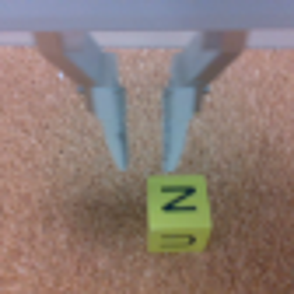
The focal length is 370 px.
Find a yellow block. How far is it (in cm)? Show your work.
Pixel: (176, 208)
Endpoints: (180, 176), (180, 250)
Size in pixels = 250 - 176 = 74 px
True size ~ 4.3 cm
Distance = focal length * true size / size in pixels = 370 * 4.3 / 74 = 21.5 cm
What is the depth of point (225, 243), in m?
0.23
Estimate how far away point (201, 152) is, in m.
0.27
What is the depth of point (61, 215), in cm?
24.2
